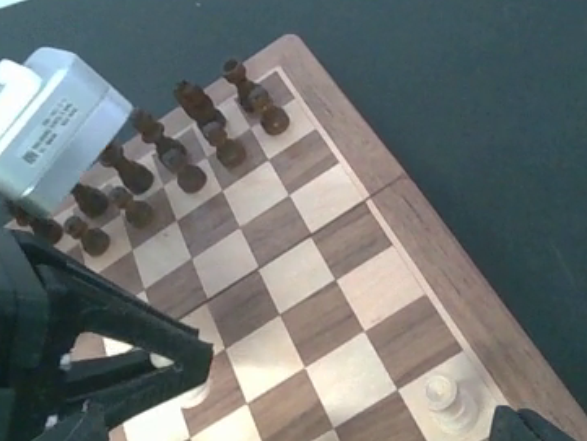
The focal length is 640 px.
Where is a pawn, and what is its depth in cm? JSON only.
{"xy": [228, 148], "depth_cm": 35.1}
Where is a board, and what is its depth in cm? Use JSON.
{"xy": [311, 262], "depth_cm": 30.3}
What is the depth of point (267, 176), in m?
0.342
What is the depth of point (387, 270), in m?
0.284
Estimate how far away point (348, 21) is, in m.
0.414
